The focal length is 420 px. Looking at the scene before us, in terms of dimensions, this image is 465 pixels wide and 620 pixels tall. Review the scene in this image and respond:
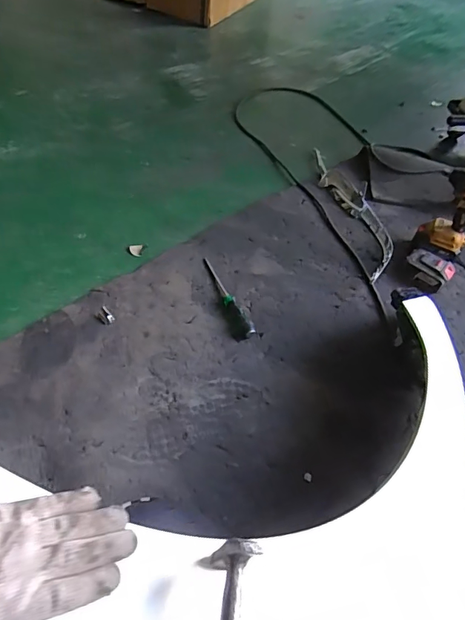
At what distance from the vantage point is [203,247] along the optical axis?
1.101m

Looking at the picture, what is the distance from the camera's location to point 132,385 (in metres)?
0.833

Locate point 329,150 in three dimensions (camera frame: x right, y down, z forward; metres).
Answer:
(0.337, -0.558, 1.476)

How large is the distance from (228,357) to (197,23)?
6.406 feet

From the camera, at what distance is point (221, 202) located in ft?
4.021

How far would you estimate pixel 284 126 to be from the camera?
1.523 metres

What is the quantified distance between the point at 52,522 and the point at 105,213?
0.944 metres

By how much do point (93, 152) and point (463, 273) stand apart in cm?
113.9

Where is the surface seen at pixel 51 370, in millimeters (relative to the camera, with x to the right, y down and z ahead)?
(-364, 121, 851)

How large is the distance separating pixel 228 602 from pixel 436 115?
1975 millimetres

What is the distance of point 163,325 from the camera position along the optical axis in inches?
37.16

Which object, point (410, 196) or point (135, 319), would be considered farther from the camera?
point (410, 196)

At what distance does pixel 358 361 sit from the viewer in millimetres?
912

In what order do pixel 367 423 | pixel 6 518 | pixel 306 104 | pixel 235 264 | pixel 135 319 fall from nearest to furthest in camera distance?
pixel 6 518 → pixel 367 423 → pixel 135 319 → pixel 235 264 → pixel 306 104

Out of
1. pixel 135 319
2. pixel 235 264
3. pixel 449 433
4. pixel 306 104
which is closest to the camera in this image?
pixel 449 433

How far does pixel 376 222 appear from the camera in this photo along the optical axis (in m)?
1.214

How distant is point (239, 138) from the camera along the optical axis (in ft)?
4.747

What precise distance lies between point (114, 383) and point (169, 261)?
13.83 inches

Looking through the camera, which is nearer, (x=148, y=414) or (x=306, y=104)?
(x=148, y=414)

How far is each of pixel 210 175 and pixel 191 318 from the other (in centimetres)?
54.6

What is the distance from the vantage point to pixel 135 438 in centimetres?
76.6

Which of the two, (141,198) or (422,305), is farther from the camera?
(141,198)

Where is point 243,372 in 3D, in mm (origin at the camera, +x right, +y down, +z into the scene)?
(23, 129, 882)
